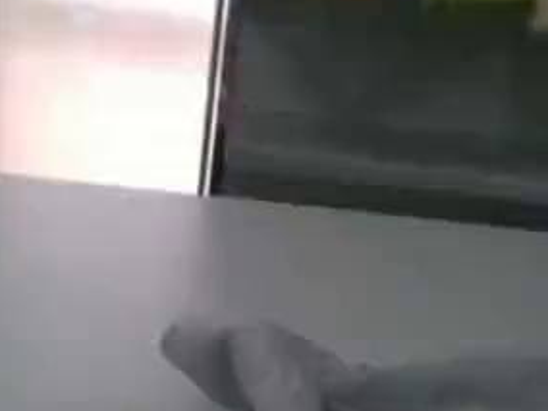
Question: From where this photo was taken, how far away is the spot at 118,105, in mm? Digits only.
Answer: 1678

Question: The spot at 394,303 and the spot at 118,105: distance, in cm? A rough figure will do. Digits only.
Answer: 138

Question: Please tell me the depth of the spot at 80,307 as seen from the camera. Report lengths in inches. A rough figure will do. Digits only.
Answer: 14

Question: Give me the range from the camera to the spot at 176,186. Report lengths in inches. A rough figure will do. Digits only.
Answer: 68

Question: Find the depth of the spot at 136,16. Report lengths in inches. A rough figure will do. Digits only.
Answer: 64

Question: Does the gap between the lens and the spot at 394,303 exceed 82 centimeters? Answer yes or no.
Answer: No.

